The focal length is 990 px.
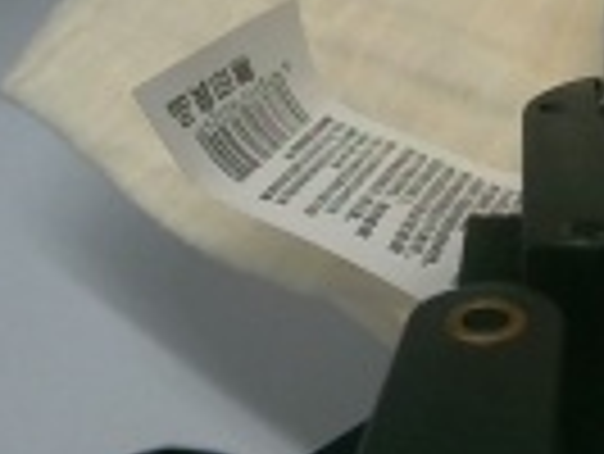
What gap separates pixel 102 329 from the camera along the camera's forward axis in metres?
0.206

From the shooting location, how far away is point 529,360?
2.64 inches

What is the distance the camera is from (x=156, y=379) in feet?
0.641

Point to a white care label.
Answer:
[302,156]

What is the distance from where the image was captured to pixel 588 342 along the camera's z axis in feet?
0.252

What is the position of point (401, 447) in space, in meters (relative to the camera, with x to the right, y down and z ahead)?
(0.006, 0.013, 0.061)

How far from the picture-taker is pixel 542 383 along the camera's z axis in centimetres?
6.5

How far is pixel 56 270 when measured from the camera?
0.715 feet

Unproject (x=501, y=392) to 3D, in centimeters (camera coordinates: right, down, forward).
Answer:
(1.3, 1.1, 6.5)

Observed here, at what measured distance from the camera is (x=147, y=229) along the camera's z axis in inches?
8.39

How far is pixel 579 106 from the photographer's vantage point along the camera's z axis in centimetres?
9.8
